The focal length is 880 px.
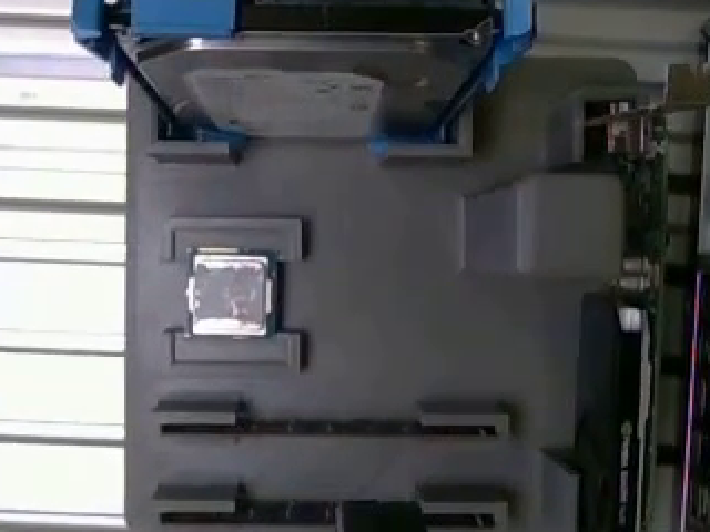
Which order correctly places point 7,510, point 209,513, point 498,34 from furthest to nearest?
point 7,510, point 209,513, point 498,34

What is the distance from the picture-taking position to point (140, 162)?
0.366 meters

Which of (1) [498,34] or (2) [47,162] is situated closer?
(1) [498,34]

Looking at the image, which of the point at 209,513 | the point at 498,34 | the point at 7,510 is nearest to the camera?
the point at 498,34

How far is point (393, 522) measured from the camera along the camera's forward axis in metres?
0.150

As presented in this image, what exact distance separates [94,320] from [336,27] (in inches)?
7.97

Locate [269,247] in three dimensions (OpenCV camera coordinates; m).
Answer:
(-0.035, -0.008, 0.361)

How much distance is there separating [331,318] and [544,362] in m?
0.092

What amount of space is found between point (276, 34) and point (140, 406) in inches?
7.87

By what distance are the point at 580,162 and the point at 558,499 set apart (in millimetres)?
137

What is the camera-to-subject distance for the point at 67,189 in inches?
14.63

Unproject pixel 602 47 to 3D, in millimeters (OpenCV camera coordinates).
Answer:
(107, -94, 382)

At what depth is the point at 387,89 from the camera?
271mm

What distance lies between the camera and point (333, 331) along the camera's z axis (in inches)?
14.60

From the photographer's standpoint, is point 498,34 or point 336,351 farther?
point 336,351

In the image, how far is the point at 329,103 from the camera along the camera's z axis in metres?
0.289

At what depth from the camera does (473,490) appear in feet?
1.211

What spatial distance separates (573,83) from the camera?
37.6 cm

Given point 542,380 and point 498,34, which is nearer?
point 498,34

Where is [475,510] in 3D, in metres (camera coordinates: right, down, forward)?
(0.048, 0.098, 0.355)

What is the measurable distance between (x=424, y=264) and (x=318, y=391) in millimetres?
70

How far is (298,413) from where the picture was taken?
1.216 ft

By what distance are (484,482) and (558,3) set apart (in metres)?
0.208
